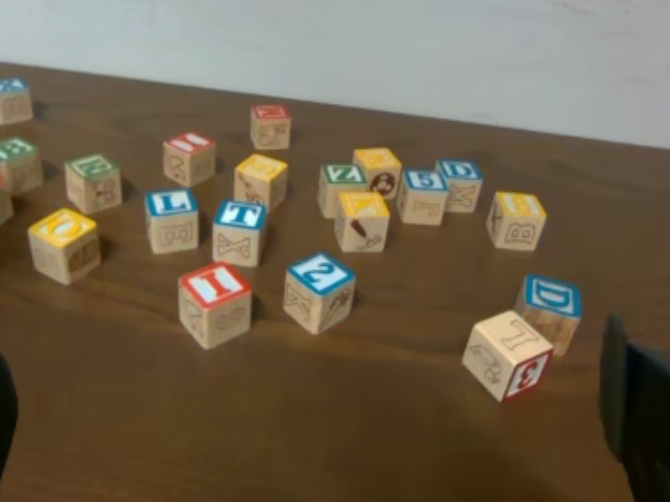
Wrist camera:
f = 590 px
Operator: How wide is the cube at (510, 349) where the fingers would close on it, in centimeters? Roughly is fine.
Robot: 4 cm
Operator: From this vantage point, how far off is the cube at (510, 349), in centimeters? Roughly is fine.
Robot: 30 cm
